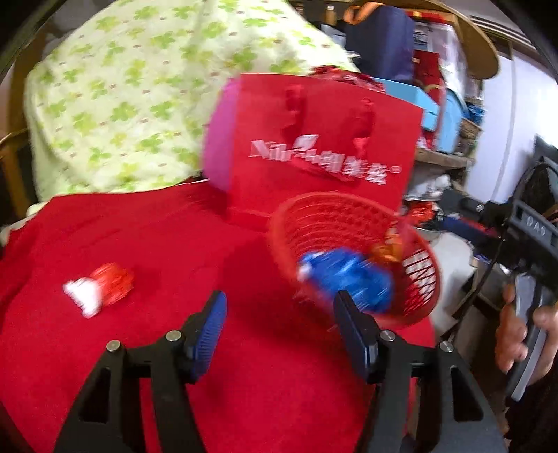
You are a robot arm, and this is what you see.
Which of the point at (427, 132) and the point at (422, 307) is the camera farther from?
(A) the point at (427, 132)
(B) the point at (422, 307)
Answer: (A) the point at (427, 132)
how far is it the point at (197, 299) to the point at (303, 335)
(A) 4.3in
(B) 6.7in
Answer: (B) 6.7in
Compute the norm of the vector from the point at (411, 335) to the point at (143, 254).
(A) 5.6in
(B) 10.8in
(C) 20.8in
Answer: (C) 20.8in
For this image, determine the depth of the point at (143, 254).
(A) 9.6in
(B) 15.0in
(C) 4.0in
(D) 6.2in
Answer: (B) 15.0in
